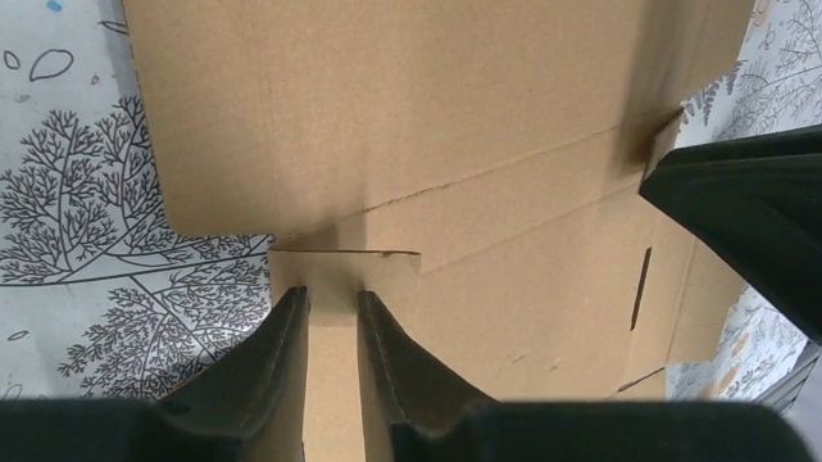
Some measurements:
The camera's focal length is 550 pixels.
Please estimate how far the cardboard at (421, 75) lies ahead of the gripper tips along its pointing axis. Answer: About 4.7 centimeters
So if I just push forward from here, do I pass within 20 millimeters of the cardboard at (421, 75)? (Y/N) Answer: N
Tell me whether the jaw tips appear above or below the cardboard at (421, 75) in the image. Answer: Below
